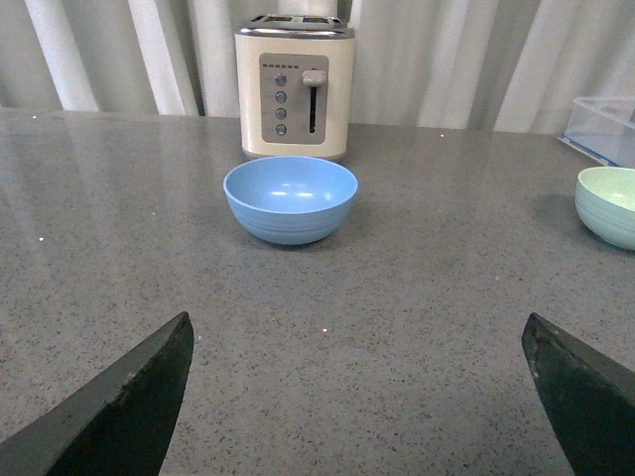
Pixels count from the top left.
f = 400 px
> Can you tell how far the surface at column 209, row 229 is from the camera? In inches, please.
approximately 17.4 in
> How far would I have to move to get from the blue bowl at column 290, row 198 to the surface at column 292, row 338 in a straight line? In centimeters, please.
approximately 21.2 cm
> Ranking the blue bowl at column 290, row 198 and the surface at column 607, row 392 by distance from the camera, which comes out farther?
the blue bowl at column 290, row 198
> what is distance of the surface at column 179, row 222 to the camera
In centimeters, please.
approximately 45.2 cm
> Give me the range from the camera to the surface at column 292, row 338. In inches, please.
approximately 12.0 in
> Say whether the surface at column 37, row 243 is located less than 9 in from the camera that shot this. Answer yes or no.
no
